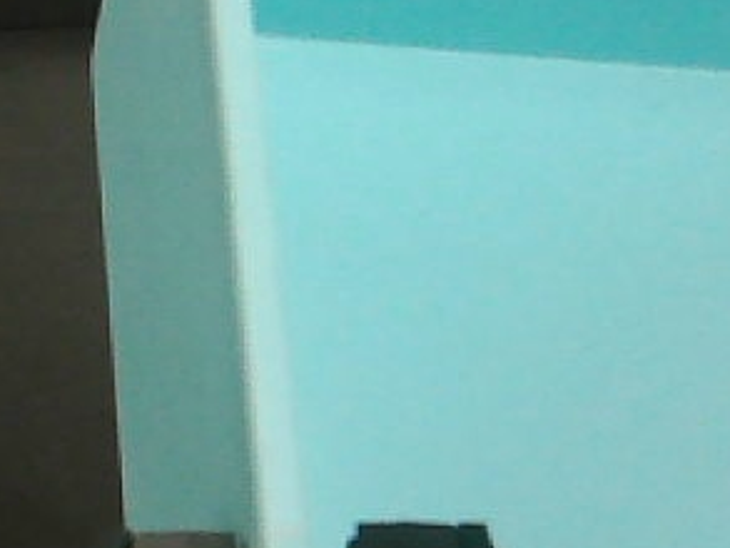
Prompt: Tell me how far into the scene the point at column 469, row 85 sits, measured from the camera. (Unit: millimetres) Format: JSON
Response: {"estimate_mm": 254}

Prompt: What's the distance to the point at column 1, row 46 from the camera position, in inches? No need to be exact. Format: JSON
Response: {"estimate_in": 33}

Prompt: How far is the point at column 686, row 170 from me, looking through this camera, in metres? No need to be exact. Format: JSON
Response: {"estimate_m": 0.26}

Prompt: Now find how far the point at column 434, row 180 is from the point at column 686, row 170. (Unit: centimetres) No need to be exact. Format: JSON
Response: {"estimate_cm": 6}

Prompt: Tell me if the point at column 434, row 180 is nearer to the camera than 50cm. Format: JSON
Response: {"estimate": true}

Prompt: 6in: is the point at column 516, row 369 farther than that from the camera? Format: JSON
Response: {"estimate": true}

